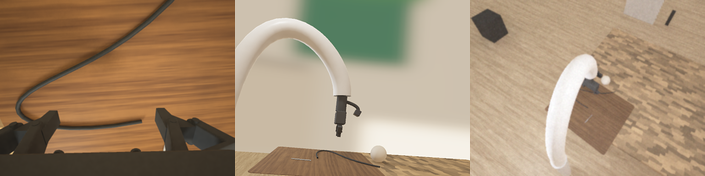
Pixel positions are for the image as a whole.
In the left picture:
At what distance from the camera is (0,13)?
0.147 meters

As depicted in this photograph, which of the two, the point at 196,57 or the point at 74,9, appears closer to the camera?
the point at 74,9

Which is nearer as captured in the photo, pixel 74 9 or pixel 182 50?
pixel 74 9

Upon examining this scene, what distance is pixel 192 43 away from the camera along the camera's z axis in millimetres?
172

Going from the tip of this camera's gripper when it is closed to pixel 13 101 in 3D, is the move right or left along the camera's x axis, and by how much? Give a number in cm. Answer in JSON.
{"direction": "left", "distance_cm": 14.5}

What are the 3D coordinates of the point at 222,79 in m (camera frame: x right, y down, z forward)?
(0.160, -0.014, 0.196)

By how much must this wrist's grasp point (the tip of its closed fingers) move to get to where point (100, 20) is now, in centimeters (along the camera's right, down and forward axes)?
(-1.2, -10.5, 4.8)

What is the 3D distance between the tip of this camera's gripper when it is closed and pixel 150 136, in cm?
15.7

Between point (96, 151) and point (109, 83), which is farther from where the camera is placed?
point (96, 151)

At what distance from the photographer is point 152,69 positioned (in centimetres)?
18.3

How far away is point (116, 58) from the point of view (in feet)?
0.571

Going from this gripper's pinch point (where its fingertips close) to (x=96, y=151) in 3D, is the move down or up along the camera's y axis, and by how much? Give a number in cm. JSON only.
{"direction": "down", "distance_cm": 9.5}

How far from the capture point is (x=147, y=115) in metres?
0.214

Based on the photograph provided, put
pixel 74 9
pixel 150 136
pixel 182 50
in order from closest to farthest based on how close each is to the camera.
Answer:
pixel 74 9 → pixel 182 50 → pixel 150 136

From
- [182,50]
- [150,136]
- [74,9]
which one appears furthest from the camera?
[150,136]

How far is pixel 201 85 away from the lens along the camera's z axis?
0.649 feet

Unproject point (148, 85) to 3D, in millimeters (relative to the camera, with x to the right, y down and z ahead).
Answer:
(46, -4, 193)

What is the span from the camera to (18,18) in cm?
14.9

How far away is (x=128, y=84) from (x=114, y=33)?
72mm

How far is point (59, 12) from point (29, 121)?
163 millimetres

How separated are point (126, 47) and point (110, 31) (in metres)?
0.028

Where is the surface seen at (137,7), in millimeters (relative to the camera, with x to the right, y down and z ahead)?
(23, -95, 152)

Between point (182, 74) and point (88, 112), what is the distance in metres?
0.154

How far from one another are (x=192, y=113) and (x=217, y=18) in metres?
0.142

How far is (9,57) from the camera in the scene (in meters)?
0.165

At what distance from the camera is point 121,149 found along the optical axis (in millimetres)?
241
